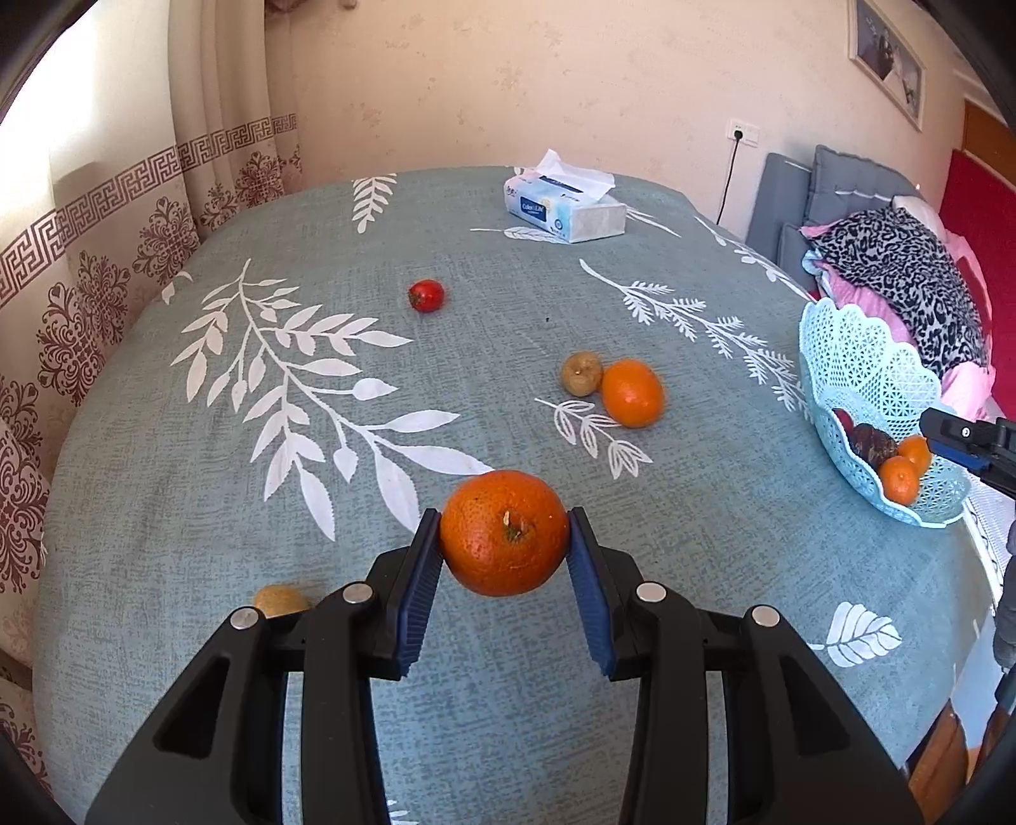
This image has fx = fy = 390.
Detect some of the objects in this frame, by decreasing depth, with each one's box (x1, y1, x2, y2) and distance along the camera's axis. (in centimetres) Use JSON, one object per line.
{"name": "gray cushion", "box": [775, 223, 817, 292], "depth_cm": 111.2}
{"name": "gray cushion", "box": [746, 153, 812, 263], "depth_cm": 108.5}
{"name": "white power outlet", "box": [726, 119, 760, 147], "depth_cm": 97.7}
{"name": "tissue box", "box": [504, 173, 626, 243], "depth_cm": 36.5}
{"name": "red tomato", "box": [408, 279, 445, 313], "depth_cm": 28.3}
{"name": "brown potato", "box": [560, 351, 603, 397], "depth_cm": 22.8}
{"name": "brown potato", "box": [253, 584, 310, 618], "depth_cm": 12.7}

